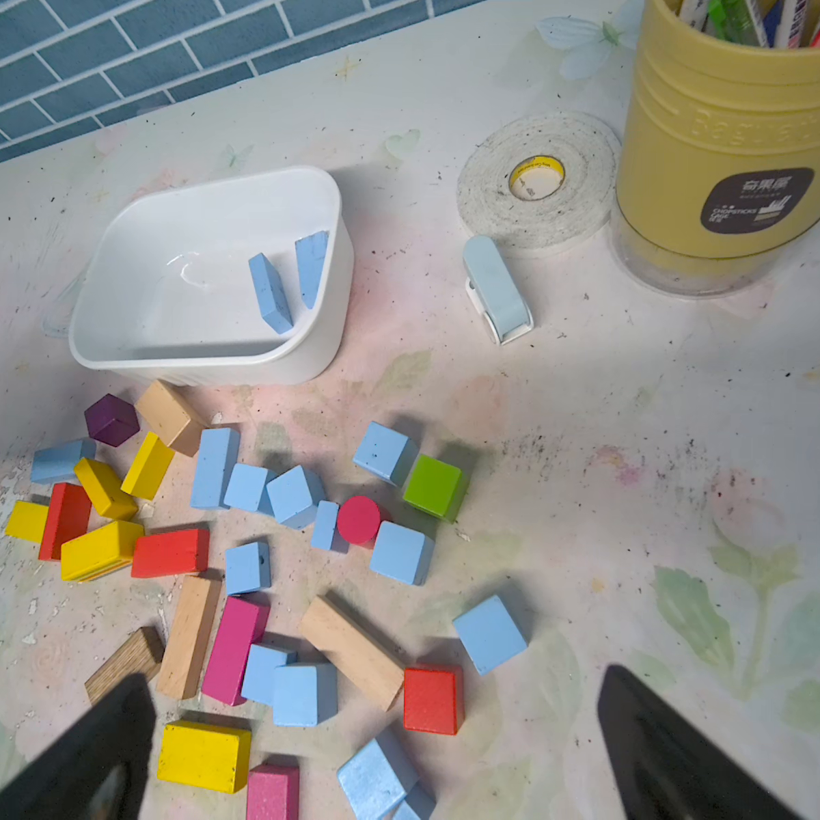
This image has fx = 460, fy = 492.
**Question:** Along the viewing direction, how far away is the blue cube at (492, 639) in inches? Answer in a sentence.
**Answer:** Measured from the camera, the blue cube at (492, 639) is 10.0 inches away.

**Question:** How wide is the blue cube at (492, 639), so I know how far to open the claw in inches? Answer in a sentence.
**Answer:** Edge to edge, the blue cube at (492, 639) spans 1.2 inches.

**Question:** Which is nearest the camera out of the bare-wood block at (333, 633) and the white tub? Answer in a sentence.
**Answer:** Between the bare-wood block at (333, 633) and the white tub, the one closer to the camera is the bare-wood block.

